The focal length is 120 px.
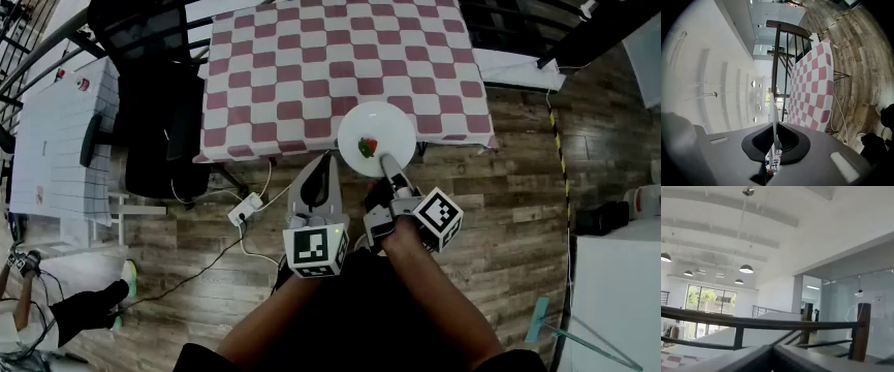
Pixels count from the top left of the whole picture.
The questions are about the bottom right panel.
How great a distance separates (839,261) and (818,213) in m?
1.264

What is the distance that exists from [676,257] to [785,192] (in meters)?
5.815

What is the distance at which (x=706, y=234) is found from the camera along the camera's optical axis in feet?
13.133

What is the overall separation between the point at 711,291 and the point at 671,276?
86.02 inches

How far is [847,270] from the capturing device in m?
3.321

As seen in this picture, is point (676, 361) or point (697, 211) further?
point (697, 211)

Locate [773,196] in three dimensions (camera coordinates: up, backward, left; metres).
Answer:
(2.072, -2.726, 0.073)

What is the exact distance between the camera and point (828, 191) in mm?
2320

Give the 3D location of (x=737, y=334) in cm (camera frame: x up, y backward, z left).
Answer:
(-40.1, -79.4, 28.7)

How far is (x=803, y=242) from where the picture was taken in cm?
327.1

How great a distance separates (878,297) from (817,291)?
2213 mm

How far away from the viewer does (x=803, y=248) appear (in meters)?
3.266

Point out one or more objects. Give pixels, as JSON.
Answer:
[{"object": "checked table", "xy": [661, 364]}]

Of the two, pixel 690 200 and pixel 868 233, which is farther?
pixel 690 200

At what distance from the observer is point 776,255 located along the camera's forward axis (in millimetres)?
4981

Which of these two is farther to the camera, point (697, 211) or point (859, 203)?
point (697, 211)

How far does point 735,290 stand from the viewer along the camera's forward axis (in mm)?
5559

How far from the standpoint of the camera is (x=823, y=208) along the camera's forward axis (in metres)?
2.613
